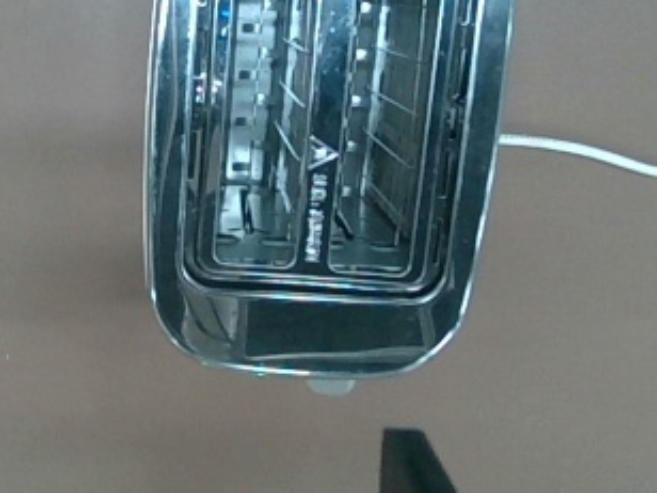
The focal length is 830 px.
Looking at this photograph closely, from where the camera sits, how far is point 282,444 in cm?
60.8

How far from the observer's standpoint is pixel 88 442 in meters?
0.587

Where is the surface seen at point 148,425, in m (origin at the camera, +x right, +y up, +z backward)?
(-0.128, -0.126, -0.589)

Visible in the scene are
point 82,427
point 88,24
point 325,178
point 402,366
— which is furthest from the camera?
point 82,427

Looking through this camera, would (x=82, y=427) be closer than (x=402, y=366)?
No

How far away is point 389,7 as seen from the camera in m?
0.406

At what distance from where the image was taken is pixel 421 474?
13.7 cm

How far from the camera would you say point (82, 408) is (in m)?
0.579

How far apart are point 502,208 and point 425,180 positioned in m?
0.208

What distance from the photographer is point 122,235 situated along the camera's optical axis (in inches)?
21.55

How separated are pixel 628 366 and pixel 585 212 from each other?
4.62 inches

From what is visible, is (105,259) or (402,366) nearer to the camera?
(402,366)

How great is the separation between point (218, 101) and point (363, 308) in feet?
0.384

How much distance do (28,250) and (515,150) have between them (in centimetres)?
33.3

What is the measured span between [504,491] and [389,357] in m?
0.285

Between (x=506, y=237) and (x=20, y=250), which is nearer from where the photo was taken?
(x=20, y=250)

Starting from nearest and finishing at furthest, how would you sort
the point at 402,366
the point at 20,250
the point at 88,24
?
the point at 402,366 → the point at 88,24 → the point at 20,250

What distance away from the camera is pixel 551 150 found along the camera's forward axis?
57.3 centimetres

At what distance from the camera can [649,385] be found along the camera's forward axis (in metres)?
0.633

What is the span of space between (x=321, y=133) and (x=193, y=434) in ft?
1.010

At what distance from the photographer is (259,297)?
1.246 ft

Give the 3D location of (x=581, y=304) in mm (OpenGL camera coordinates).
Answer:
(170, -37, -607)

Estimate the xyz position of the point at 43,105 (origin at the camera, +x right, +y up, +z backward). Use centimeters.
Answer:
(-18.6, 9.1, -51.4)
